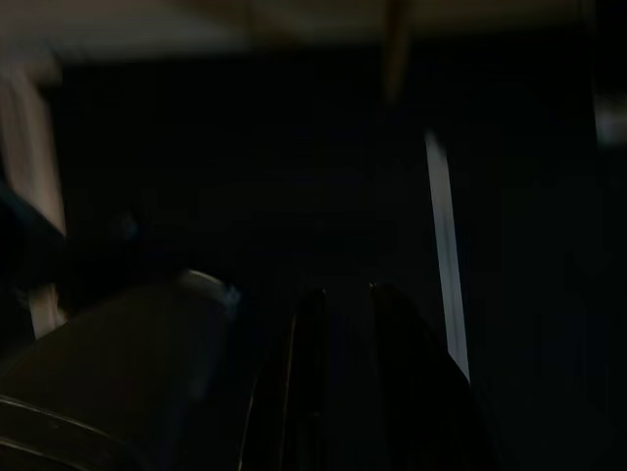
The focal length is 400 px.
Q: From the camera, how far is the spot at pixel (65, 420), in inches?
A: 5.3 in
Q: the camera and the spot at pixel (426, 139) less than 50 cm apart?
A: no
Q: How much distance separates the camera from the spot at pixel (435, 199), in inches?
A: 25.6 in
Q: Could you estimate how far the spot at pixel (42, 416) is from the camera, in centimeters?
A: 13.7 cm
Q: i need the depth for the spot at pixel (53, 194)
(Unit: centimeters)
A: 66.6 cm
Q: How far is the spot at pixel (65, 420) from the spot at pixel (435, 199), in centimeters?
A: 60.2 cm
